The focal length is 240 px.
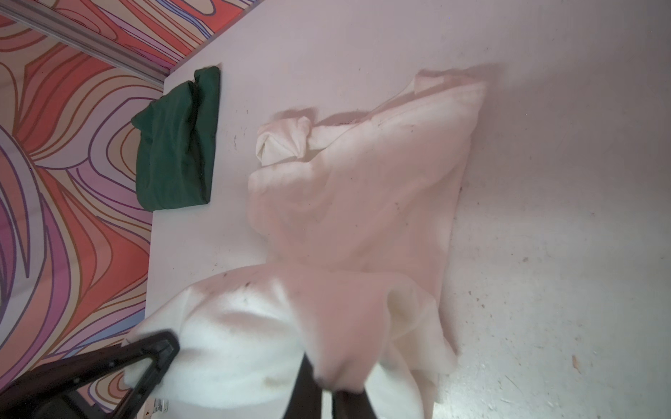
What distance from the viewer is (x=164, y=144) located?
1.420 feet

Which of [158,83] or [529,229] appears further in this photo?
[158,83]

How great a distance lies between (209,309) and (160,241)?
46.1 centimetres

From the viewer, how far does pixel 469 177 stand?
0.20 metres

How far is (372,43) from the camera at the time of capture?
0.26m

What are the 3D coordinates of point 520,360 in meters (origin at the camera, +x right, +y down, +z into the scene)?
(0.128, 0.098, 0.174)

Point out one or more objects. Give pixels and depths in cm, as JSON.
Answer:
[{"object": "cloth", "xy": [364, 186], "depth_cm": 24.0}, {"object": "folded dark green t-shirt", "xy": [175, 153], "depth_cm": 41.2}]

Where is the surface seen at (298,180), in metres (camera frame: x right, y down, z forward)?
(-0.045, -0.032, 0.284)

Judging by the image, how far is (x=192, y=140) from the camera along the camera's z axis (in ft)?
1.36

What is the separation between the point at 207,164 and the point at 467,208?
0.41m

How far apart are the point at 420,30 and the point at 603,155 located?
17.1cm

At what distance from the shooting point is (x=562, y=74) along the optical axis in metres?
0.17

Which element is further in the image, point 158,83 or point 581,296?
point 158,83

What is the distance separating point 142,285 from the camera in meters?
0.57

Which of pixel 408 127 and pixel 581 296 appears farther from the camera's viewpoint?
pixel 408 127

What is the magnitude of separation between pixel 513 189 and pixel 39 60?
802 millimetres

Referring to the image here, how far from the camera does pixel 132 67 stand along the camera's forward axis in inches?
21.70

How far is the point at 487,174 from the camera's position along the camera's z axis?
19.3 cm
